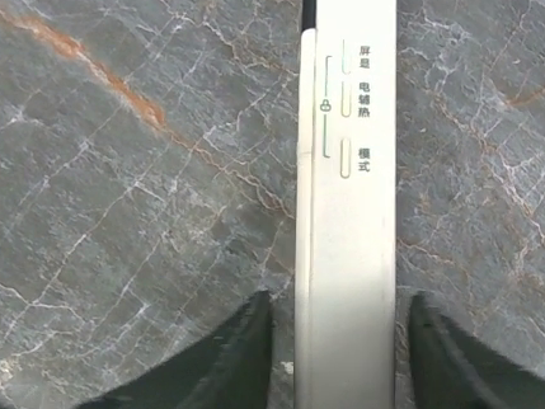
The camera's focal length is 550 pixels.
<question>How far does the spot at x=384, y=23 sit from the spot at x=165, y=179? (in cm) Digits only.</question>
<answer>8</answer>
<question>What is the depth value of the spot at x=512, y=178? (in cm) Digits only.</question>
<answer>16</answer>
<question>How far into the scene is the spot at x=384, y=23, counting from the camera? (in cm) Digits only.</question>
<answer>14</answer>
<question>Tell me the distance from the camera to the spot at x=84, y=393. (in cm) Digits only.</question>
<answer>16</answer>
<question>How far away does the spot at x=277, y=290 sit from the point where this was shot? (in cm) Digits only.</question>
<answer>16</answer>
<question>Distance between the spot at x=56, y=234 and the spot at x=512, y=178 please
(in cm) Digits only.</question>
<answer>14</answer>
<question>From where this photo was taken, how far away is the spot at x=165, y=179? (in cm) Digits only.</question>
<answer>17</answer>
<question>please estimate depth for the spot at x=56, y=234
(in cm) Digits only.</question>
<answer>17</answer>
